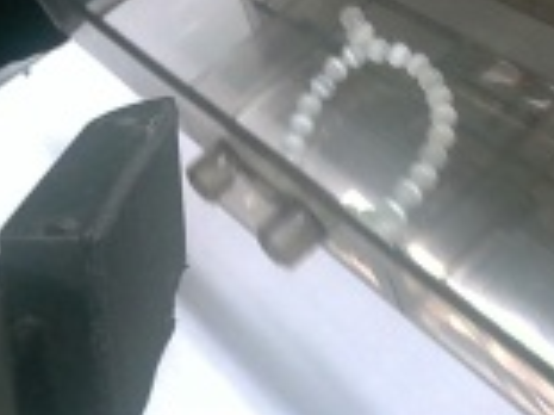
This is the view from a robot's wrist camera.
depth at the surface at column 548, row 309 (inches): 9
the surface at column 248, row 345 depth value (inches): 10
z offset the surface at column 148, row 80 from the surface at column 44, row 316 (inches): 4
